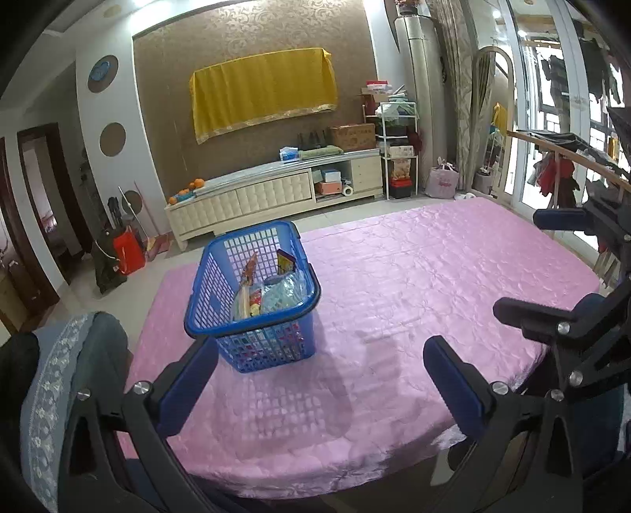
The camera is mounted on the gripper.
What distance separates the pink-covered table @ [414, 276] from the camera? Report lengths in m.
Seen from the camera, the pink-covered table @ [414, 276] lies at a depth of 0.47 meters.
what depth is the blue plastic basket @ [272, 347] at
Report lengths in m.
From the viewpoint of this photo, the blue plastic basket @ [272, 347] is 0.30 meters away.
What is the distance between the camera and the long cream cabinet @ [268, 197]? Report lengths in m.
The long cream cabinet @ [268, 197] sits 1.71 meters from the camera.
How far is the spot at [295, 436] from me, looking through this camera? Report lengths in m.
The depth of the spot at [295, 436] is 0.25 meters.
How far away from the viewer does the spot at [377, 462] sit? Report lengths in m.
From the viewpoint of this photo, the spot at [377, 462] is 0.21 meters away.
between the spot at [158, 100] and the spot at [363, 115] which is further from camera
Given the spot at [158, 100] and the spot at [363, 115], the farther one from the lens is the spot at [363, 115].
